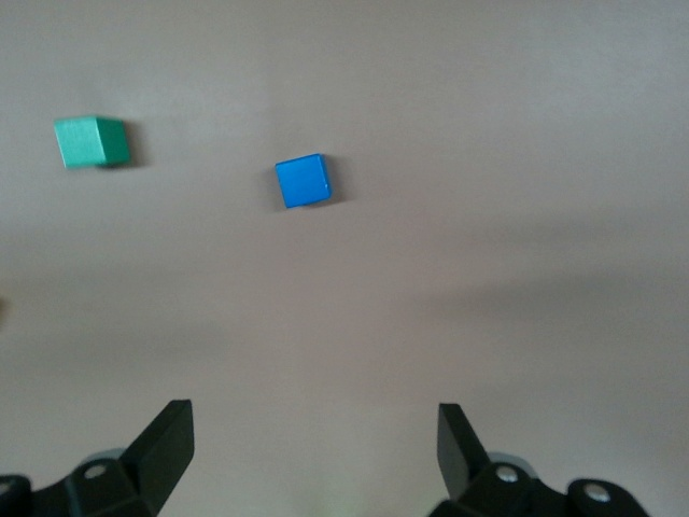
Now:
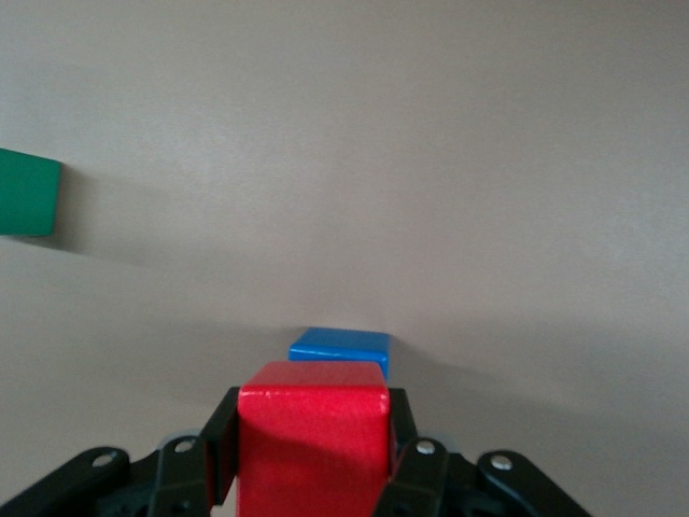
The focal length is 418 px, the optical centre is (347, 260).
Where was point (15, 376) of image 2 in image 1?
[142, 242]
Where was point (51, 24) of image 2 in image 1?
[86, 41]
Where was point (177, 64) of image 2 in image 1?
[166, 43]
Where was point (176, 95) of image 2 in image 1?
[171, 61]
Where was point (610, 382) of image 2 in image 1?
[435, 141]
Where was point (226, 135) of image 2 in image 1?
[207, 75]
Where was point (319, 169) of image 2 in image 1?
[261, 78]
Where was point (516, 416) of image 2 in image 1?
[396, 172]
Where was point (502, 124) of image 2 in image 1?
[345, 24]
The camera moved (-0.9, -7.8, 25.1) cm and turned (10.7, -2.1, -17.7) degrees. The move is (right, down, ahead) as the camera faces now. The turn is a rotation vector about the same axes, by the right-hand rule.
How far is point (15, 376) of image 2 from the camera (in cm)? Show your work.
Same point in image 1: (142, 242)
Lens distortion: small
With the camera's turn undone = (142, 242) rotated by (-10.7, 2.1, 17.7) degrees = (164, 261)
Shift in x = 164 - 15 = 149 px
Pixels from centre = 164 - 347 = -183 px
Depth = (focal length * move right - pixels from centre * move ahead) / shift = (418 * (-0.9) - (-183) * 25.1) / 149 = (-376.2 - (-4593.3)) / 149 = 4217.1 / 149 = 28.3 cm
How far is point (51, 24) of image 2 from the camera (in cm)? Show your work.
Same point in image 1: (86, 41)
Lens distortion: small
With the camera's turn undone = (86, 41) rotated by (-10.7, 2.1, 17.7) degrees = (187, 77)
Shift in x = 187 - 51 = 136 px
Pixels from centre = 187 - 347 = -160 px
Depth = (focal length * move right - pixels from centre * move ahead) / shift = (418 * (-0.9) - (-160) * 25.1) / 136 = (-376.2 - (-4016)) / 136 = 3639.8 / 136 = 26.8 cm
